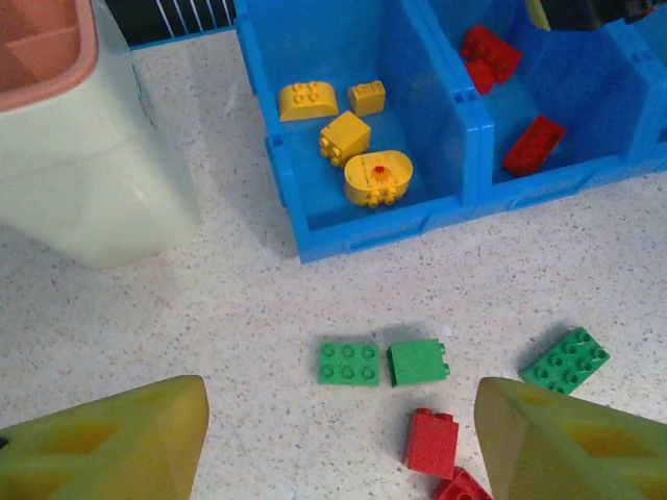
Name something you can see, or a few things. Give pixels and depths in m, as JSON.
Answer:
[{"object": "red brick", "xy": [429, 443], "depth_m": 0.291}]

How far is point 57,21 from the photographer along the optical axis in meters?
0.28

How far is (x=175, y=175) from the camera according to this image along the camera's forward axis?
1.101 ft

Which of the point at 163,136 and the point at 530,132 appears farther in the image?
the point at 530,132

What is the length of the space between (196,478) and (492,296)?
0.942 feet

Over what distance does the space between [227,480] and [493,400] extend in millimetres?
293

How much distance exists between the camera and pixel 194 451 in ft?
0.29

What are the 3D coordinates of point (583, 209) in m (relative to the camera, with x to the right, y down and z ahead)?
(0.246, -0.039, 0.396)

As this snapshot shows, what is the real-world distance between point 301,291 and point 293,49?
24.7 cm

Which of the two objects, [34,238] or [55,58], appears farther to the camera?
[34,238]

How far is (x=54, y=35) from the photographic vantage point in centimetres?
23.7

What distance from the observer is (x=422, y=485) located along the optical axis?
1.005ft

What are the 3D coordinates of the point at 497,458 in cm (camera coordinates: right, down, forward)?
(3.3, 4.3, 8.2)

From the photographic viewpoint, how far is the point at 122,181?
0.28 m

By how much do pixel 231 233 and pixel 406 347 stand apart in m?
0.19

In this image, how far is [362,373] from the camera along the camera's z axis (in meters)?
0.32

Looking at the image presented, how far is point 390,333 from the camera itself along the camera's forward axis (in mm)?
351
